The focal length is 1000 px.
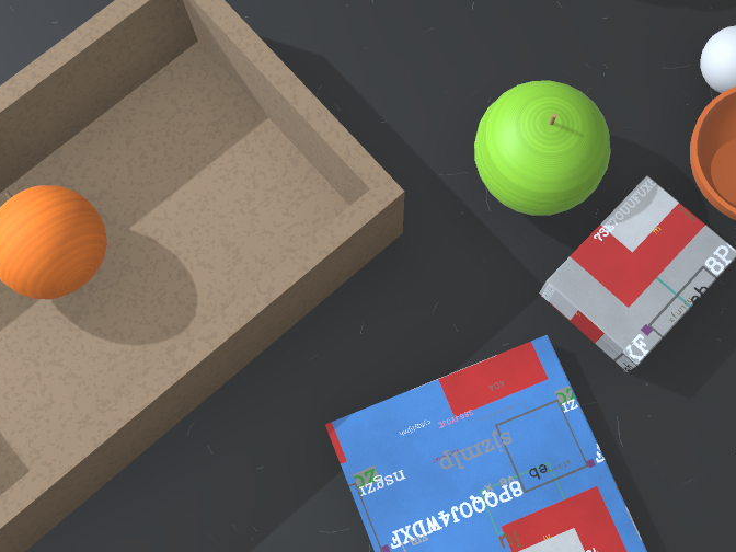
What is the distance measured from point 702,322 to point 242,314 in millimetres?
277

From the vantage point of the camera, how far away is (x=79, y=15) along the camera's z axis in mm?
663

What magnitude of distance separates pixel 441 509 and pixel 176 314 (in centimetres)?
19.6

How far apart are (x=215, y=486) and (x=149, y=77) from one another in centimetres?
26.5

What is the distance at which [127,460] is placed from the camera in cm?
57.5

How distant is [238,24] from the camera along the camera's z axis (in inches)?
22.64

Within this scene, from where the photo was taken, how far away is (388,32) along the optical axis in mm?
655

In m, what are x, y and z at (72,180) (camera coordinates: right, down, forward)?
(-0.186, -0.060, 0.629)

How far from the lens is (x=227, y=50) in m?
0.601

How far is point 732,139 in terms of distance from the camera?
62.6 cm

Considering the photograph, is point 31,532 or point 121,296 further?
point 121,296

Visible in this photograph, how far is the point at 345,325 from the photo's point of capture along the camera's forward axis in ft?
1.980

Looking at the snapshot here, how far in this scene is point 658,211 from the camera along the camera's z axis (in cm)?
58.7

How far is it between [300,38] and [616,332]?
27.8 cm

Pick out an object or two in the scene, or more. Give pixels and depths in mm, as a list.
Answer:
- box (637,274): 577 mm

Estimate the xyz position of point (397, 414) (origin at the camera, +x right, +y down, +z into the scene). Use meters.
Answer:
(0.017, 0.079, 0.572)
